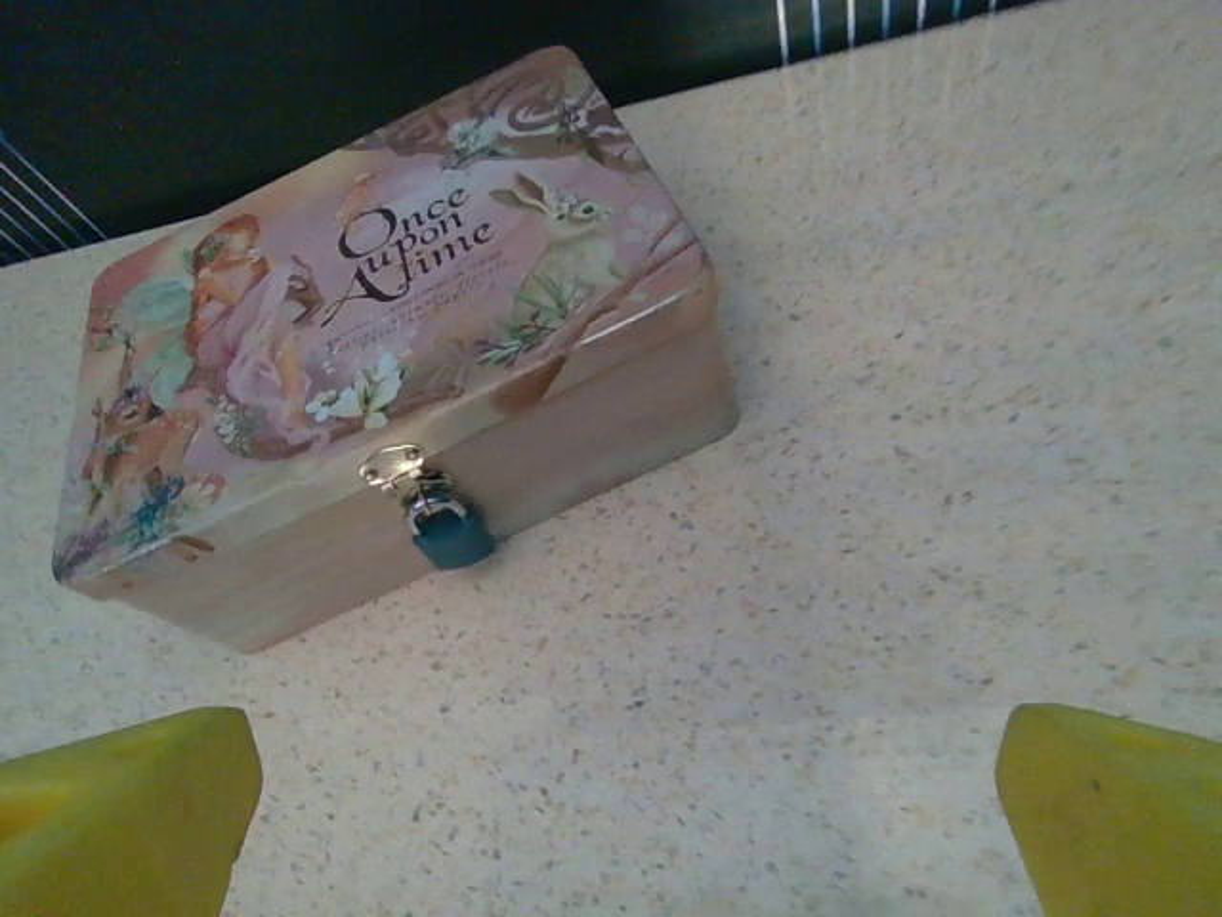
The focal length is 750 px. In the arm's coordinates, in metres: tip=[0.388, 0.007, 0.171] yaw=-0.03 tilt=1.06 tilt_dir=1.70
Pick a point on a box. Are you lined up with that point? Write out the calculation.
Box: pixel (443, 335)
Going straight down, the gripper lands at: (770, 863)
Offset right in the picture ≈ -0.083 m
Offset up in the picture ≈ 0.155 m
Picture right, in the arm's axes = (cos(yaw), sin(yaw)) = (cos(-0.03), sin(-0.03)) = (1.000, -0.030)
Picture up, in the arm's axes = (-sin(yaw), cos(yaw)) = (0.030, 1.000)
Move = offset right × picture right + offset up × picture up = -0.083 × (1.000, -0.030) + 0.155 × (0.030, 1.000) = (-0.078, 0.157) m
Goal = tip + move = (0.388, 0.007) + (-0.078, 0.157) = (0.310, 0.164) m
Length of the move = √((-0.078)² + 0.157²) = 0.175 m
Lined up (within 0.02 m)? 0.175 ≥ 0.02, so no
